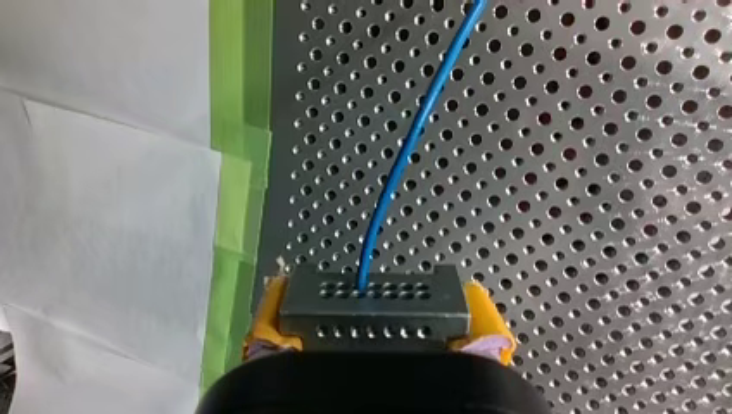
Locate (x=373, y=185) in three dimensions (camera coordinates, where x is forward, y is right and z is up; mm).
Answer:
(386, 4, 27)

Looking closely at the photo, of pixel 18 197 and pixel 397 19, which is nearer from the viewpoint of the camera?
pixel 397 19

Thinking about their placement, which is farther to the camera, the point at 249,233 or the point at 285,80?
the point at 249,233

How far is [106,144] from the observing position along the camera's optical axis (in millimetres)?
447

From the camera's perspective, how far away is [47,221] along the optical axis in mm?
508

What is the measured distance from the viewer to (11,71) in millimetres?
463

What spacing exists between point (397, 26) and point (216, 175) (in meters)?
0.186

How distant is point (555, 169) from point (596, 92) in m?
0.054

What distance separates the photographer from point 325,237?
0.410 meters

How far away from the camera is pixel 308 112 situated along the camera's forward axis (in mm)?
384

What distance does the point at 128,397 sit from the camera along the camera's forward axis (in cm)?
54.5

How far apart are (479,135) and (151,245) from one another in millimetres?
307

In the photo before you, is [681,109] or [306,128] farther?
[306,128]

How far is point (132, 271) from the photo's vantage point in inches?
19.39

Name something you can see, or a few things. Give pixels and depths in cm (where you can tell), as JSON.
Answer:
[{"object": "blue cable", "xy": [403, 163]}, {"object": "connector", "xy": [373, 302]}, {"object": "green tape", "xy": [233, 130], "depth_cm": 40.4}]

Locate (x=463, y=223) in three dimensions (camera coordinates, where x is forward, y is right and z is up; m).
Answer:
(0.380, 0.070, -0.001)

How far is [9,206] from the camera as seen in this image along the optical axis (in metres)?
0.517

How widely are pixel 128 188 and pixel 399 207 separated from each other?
0.245 meters
